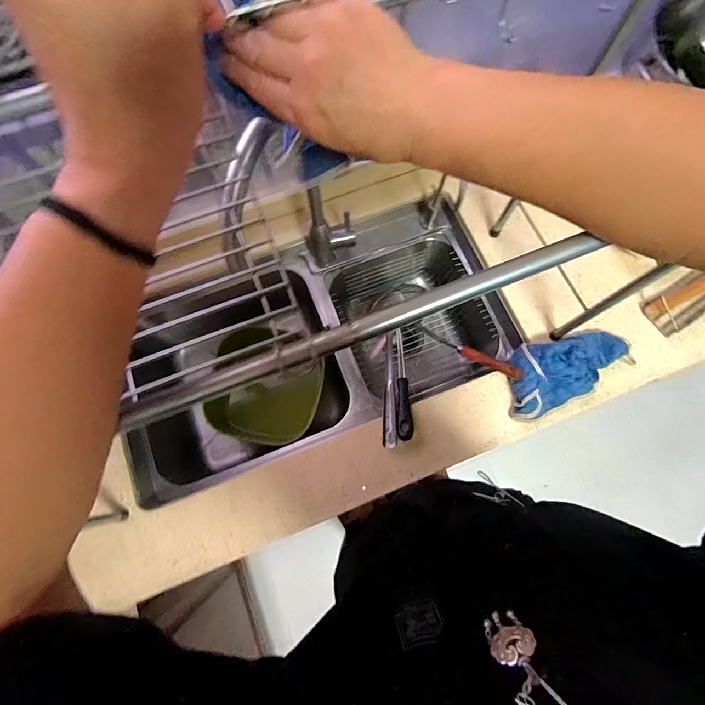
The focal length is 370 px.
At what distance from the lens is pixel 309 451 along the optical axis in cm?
66.9

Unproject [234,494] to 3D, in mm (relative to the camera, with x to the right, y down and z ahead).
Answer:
(-205, 248, 637)

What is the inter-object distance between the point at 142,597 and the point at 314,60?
0.763 meters

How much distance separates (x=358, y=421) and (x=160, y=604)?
0.585m

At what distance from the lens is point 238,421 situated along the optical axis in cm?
86.6

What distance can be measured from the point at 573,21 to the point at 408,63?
32.4cm

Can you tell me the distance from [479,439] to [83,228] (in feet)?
2.116

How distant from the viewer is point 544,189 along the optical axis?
21.3cm

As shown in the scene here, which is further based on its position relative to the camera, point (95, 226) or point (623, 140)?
point (623, 140)

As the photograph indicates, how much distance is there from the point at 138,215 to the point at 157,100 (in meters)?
0.047

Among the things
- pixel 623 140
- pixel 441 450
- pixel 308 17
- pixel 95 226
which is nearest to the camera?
pixel 95 226

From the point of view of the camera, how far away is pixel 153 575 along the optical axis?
23.82 inches

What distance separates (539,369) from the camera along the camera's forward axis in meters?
0.657

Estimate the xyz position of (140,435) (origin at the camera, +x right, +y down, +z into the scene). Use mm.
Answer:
(-402, 157, 694)

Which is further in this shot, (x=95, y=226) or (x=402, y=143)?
(x=402, y=143)

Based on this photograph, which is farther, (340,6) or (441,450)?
(441,450)

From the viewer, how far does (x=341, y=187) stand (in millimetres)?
787

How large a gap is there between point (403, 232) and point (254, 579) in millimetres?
1214

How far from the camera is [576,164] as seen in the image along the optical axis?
0.197 metres

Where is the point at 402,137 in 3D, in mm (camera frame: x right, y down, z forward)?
(32, -140, 239)

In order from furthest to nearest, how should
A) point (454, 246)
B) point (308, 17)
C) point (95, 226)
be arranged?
point (454, 246), point (308, 17), point (95, 226)

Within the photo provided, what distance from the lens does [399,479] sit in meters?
0.635

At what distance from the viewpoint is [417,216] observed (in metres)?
0.821
